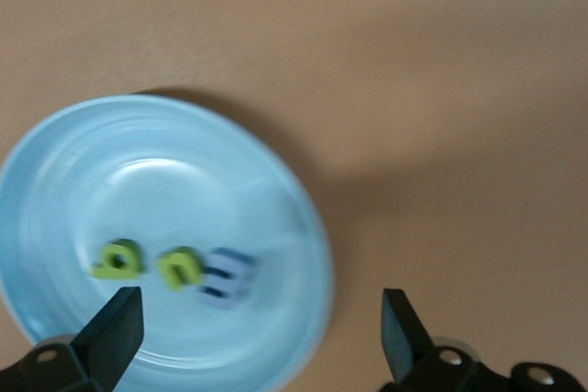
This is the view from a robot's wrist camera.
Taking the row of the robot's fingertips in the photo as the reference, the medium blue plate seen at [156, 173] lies above it.
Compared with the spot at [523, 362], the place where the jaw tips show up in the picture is higher.
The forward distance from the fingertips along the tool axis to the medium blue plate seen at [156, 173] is 8 centimeters.
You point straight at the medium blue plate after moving 7 centimeters to the left and 5 centimeters up.
